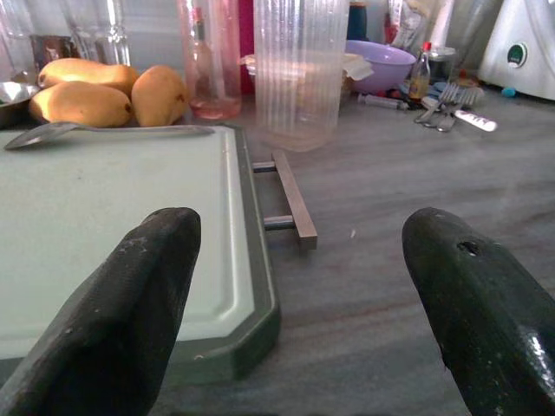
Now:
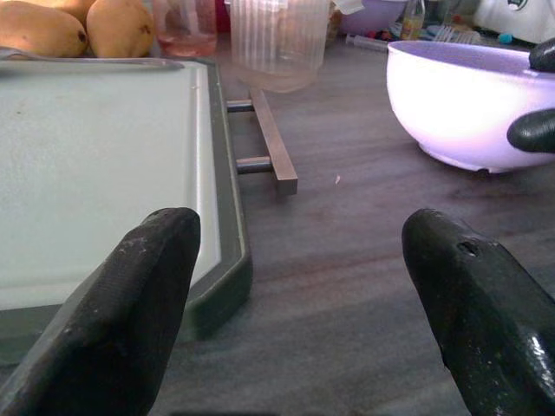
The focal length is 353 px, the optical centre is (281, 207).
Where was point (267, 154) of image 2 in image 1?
[290, 213]
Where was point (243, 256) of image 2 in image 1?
[273, 305]
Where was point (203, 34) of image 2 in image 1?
[229, 98]
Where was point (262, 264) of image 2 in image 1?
[288, 313]
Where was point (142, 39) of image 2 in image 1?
[177, 107]
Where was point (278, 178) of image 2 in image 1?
[300, 235]
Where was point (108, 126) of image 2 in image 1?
[153, 190]
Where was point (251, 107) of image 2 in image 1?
[275, 168]
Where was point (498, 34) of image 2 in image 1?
[501, 88]
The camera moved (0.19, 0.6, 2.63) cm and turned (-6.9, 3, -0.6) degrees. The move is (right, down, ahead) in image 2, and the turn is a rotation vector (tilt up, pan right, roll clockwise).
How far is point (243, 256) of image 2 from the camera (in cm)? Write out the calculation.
In image 1: (273, 305)
Lens distortion: small
With the camera's turn undone = (273, 305) rotated by (6.9, -3, 0.6) degrees = (254, 260)
Parallax in x = 254 − 243 = 11 px
Pixels from centre = 254 − 281 = -27 px
Depth = (focal length × move right − pixels from centre × move ahead) ÷ parallax = (353 × 0.19 − (-27) × 2.63) ÷ 11 = (67.07 − (-71.01)) ÷ 11 = 138.08 ÷ 11 = 12.6 cm
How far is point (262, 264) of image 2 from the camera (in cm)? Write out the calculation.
In image 1: (288, 313)
Lens distortion: small
With the camera's turn undone = (288, 313) rotated by (6.9, -3, 0.6) degrees = (269, 268)
Parallax in x = 269 − 262 = 7 px, too small to triangulate
Depth ≈ 14.7 cm
